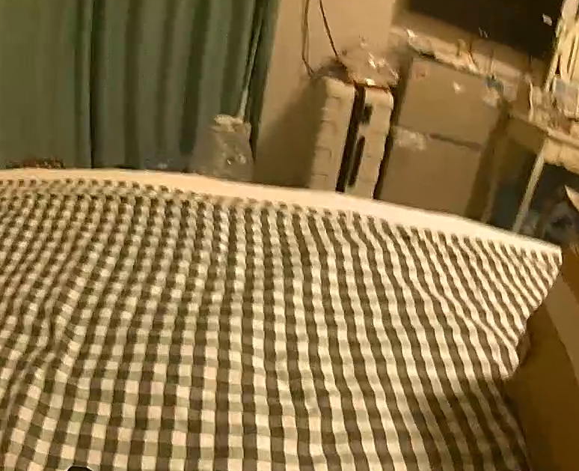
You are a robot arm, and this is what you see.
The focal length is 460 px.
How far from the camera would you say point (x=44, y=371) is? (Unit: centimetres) 30.3 centimetres.
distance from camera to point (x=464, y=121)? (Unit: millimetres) 1751 millimetres.
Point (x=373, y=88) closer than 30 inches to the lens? Nope.
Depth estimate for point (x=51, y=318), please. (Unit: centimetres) 35.3 centimetres.
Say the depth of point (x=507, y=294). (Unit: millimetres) 491 millimetres.
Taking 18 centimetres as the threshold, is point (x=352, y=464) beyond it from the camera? Yep.
